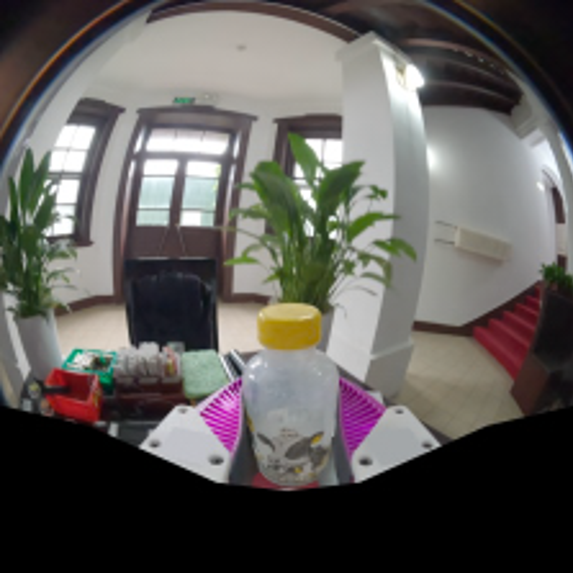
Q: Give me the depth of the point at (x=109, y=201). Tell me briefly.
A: Around 2.22 m.
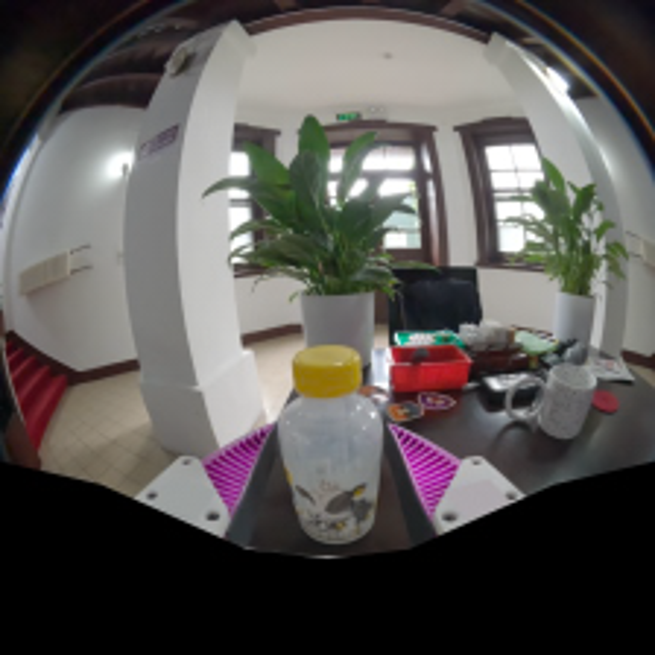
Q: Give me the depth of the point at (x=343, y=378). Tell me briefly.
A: Around 0.14 m.
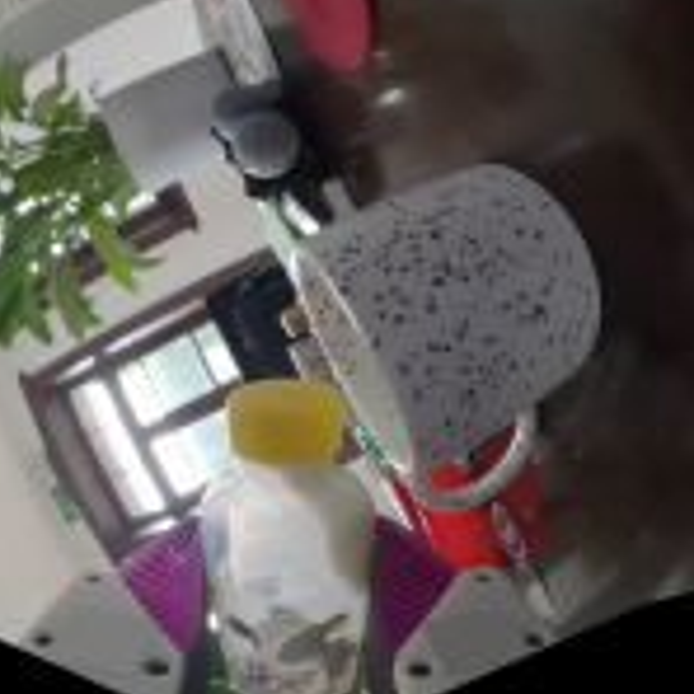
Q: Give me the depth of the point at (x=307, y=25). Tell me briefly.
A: Around 0.18 m.
